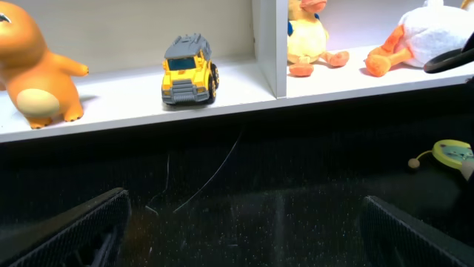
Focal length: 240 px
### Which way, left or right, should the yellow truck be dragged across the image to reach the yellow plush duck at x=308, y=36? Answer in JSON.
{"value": "right"}

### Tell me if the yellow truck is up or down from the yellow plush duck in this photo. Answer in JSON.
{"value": "down"}

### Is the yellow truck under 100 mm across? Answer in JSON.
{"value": true}

